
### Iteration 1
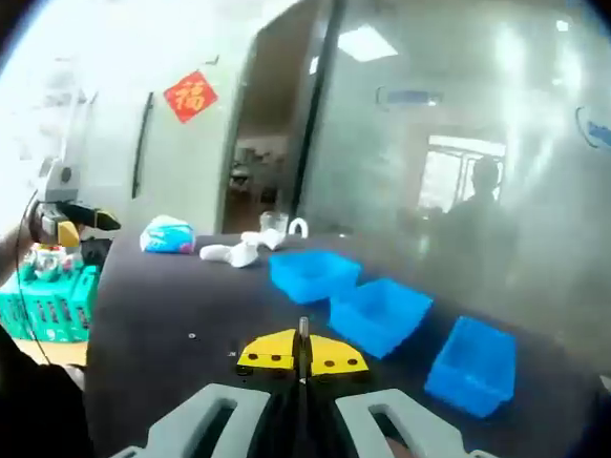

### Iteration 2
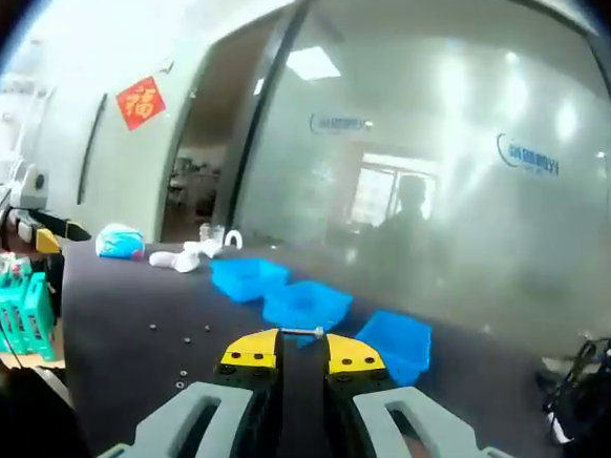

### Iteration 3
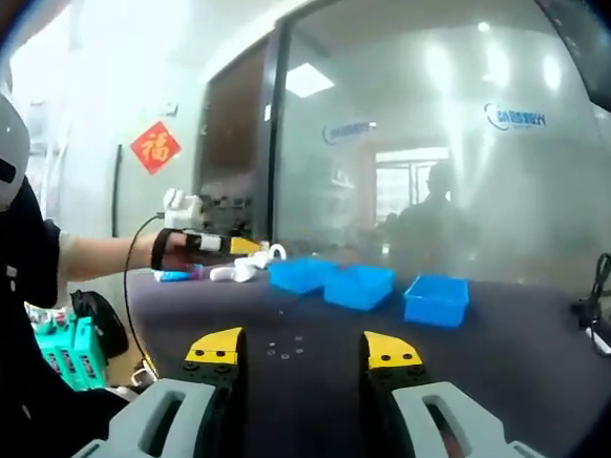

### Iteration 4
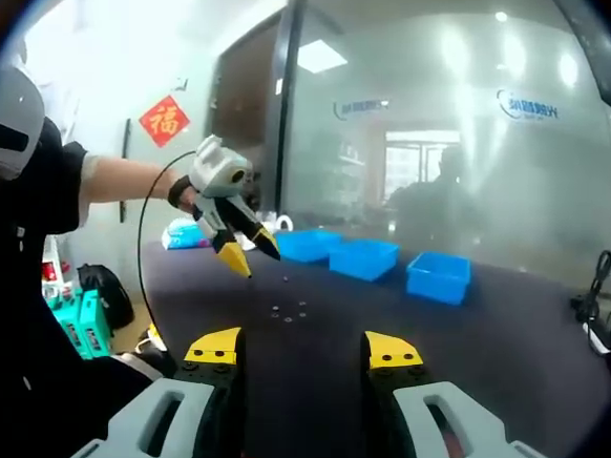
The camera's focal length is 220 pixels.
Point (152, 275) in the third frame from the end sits 41 cm from the camera.
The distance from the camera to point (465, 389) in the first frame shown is 15 cm.
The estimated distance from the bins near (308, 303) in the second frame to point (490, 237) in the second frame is 52 cm.
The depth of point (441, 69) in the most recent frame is 51 cm.
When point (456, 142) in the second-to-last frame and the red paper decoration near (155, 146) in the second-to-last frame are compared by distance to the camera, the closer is point (456, 142) in the second-to-last frame.
